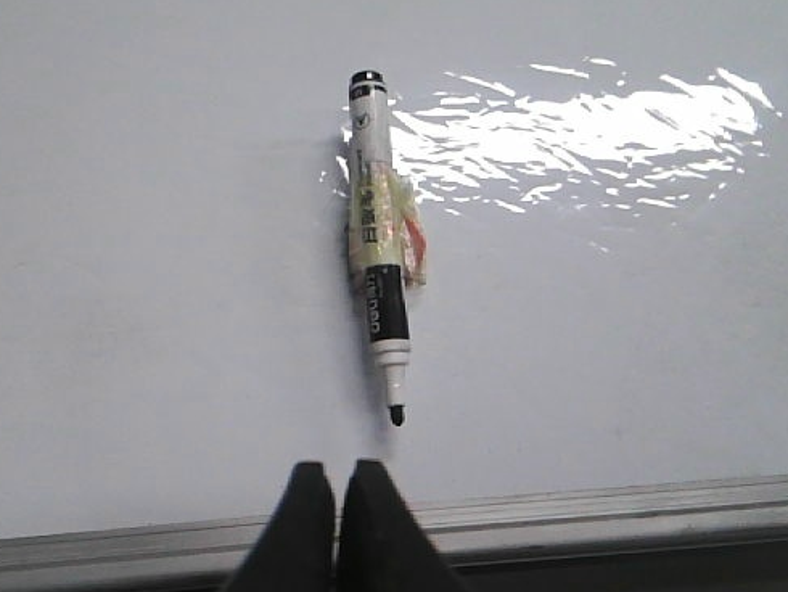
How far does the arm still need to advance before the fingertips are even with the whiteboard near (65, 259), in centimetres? I'd say 20.0 cm.
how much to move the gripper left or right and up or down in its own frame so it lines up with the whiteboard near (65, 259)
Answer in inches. The gripper should go 4.1 in to the left and 1.0 in down.
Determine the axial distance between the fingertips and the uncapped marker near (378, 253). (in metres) Approx. 0.177 m.
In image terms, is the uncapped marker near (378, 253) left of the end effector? no
